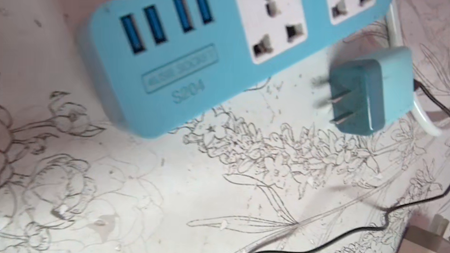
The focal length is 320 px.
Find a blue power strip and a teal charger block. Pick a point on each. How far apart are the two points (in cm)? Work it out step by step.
Blue power strip: at (171, 55), depth ≈ 12.4 cm
Teal charger block: at (372, 85), depth ≈ 18.7 cm
Difference across the image ≈ 11.1 cm
Depth difference = 18.7 - 12.4 = 6.3 cm
Total distance = sqrt(difference across the image^2 + depth difference^2) = sqrt(11.1^2 + 6.3^2) = 12.8 cm
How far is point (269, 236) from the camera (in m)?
0.208
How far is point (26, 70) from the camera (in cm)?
12.9
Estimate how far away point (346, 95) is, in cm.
19.7
